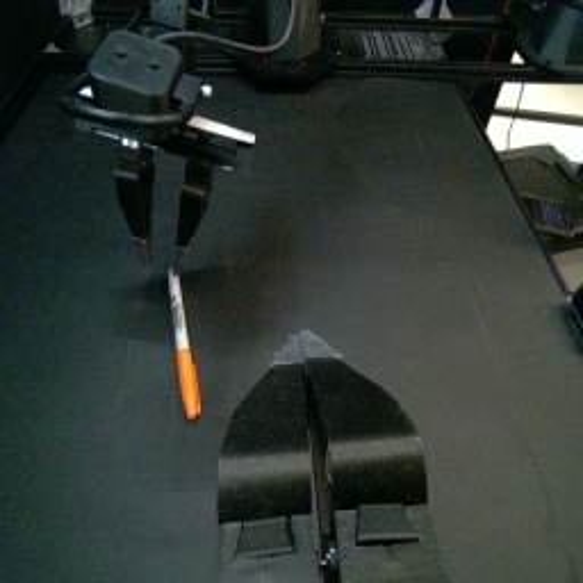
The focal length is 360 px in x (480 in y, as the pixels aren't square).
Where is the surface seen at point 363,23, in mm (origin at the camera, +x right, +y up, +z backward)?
(153, 434, -753)

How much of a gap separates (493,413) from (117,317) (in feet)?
1.230

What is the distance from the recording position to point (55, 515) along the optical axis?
0.274 metres

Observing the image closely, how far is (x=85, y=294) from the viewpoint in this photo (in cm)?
38.0

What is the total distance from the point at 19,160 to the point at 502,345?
637 millimetres

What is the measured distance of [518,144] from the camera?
3.073 feet

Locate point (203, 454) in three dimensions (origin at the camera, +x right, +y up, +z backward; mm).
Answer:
(-74, -101, -301)

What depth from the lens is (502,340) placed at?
1.209 ft

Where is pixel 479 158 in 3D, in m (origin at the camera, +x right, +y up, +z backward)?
(0.282, 0.154, -0.530)

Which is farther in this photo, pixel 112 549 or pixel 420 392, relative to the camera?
pixel 420 392

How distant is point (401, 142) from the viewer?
54.4 cm

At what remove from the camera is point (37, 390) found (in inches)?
12.76

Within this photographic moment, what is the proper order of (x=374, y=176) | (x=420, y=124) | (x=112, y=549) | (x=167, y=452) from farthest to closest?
(x=420, y=124) → (x=374, y=176) → (x=167, y=452) → (x=112, y=549)

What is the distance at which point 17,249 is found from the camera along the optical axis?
410 mm

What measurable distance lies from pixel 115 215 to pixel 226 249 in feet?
0.492

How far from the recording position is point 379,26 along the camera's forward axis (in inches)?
29.66

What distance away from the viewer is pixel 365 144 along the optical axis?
53.7cm

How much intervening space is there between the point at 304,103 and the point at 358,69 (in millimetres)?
134

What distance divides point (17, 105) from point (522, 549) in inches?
29.96

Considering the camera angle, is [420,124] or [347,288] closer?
[347,288]

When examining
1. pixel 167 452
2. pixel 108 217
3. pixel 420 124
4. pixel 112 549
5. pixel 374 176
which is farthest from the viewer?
pixel 420 124

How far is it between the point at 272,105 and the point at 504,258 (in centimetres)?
38.5

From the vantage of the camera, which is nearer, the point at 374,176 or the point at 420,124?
the point at 374,176
